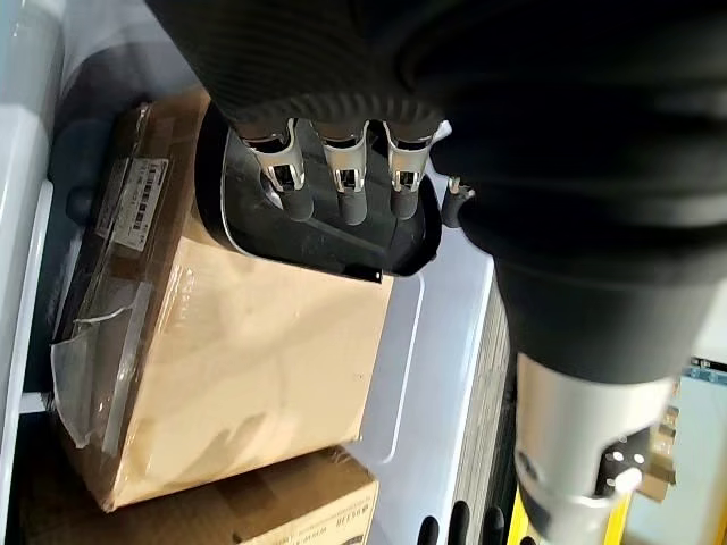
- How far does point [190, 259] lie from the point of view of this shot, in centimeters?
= 27
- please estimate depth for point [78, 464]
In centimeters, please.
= 29
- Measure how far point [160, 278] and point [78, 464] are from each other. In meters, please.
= 0.18
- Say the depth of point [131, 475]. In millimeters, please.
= 267
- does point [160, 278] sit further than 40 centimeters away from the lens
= no
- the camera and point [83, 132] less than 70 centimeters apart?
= yes
